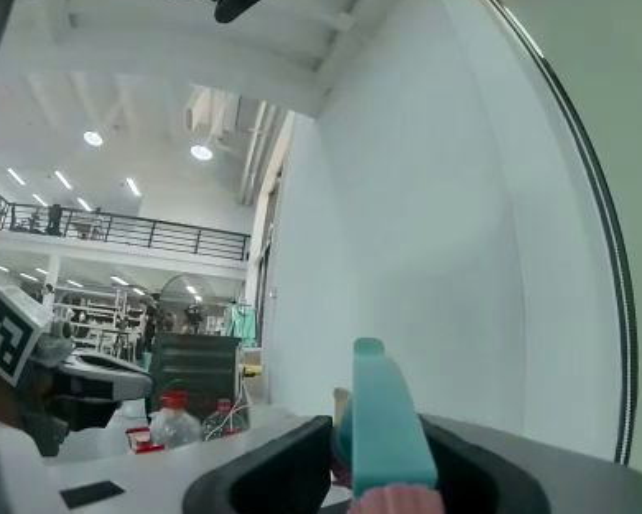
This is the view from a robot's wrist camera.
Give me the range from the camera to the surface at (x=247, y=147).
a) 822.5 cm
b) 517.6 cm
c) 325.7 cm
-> b
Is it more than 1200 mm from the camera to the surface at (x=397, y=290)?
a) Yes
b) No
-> b
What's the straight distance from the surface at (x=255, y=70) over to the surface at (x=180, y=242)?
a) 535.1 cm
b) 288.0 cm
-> a
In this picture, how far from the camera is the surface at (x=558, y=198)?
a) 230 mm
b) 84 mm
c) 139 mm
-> a
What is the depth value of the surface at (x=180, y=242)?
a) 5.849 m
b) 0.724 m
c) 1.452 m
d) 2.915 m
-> a
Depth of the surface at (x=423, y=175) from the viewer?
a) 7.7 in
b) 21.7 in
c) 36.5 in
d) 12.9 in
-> b
